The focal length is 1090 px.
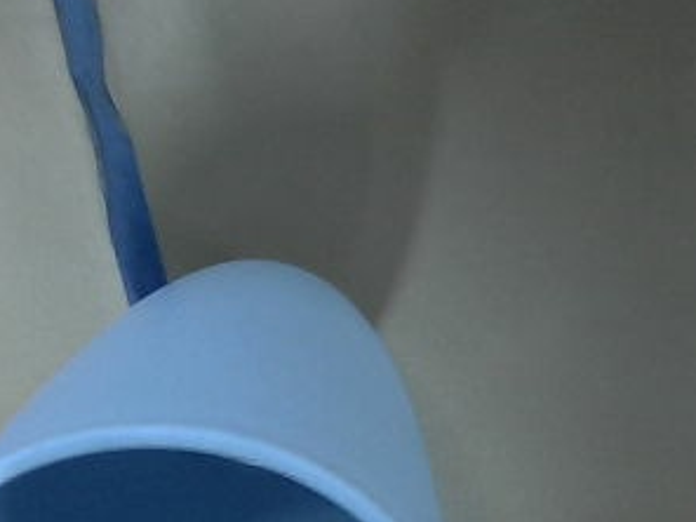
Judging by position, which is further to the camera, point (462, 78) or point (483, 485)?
point (483, 485)

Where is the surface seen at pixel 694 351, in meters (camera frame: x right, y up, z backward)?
(0.085, -0.022, -0.267)

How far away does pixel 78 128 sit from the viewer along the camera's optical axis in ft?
0.786

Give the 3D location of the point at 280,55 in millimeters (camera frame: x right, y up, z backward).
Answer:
(-14, 44, -235)

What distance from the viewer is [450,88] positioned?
0.240 m

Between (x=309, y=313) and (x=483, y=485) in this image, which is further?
(x=483, y=485)

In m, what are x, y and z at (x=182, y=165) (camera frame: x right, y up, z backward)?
(-0.037, 0.021, -0.244)

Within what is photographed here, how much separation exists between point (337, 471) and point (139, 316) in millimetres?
77

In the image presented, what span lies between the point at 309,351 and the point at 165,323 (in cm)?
2.6

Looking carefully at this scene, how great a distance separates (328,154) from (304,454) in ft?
0.390

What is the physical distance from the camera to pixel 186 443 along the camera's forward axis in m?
0.135

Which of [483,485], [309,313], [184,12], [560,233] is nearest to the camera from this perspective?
[309,313]

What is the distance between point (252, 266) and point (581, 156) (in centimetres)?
7.8

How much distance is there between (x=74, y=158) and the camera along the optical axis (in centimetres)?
24.2

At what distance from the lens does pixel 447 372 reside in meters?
0.267

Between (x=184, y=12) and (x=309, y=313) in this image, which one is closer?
(x=309, y=313)

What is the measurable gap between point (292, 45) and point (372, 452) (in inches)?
4.37

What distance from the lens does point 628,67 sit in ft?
0.785

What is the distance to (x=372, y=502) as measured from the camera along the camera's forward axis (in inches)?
5.36

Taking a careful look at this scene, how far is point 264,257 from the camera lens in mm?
253

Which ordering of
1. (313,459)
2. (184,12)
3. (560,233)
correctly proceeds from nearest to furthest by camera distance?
1. (313,459)
2. (184,12)
3. (560,233)

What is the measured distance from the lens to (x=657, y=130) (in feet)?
0.805

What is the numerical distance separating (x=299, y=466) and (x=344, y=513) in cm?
9.4
